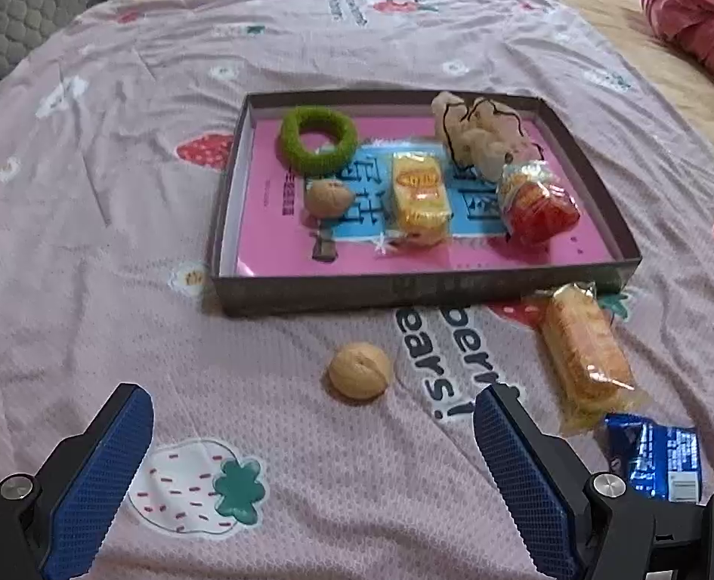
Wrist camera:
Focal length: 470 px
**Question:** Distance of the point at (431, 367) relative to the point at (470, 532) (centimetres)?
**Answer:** 10.5

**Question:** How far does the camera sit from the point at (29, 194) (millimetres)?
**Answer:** 355

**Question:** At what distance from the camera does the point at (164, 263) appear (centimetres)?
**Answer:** 32.0

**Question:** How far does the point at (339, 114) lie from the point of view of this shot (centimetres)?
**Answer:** 40.8

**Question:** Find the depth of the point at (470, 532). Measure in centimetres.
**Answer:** 20.6

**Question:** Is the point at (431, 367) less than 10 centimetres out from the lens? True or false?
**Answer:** false

